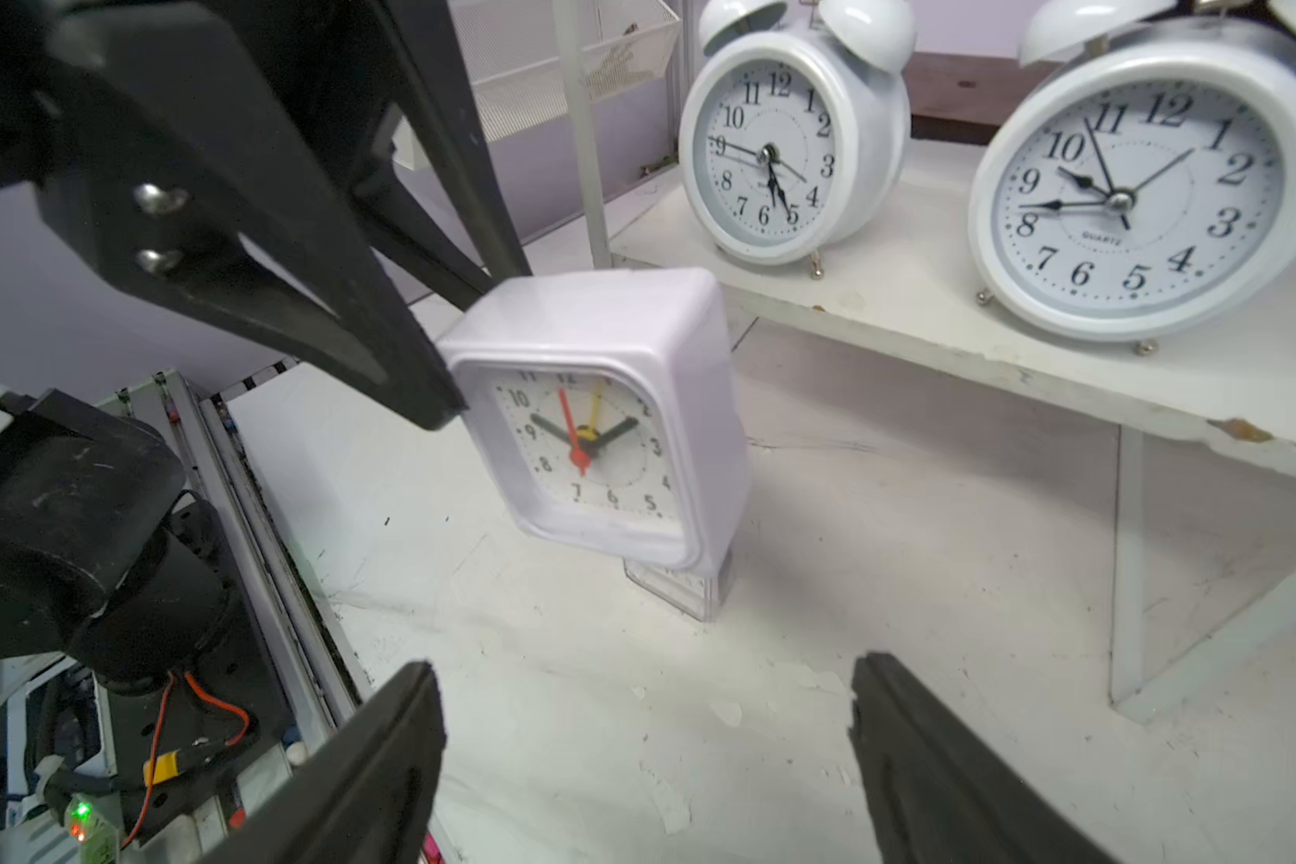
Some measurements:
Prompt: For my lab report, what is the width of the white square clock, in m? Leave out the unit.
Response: 0.064

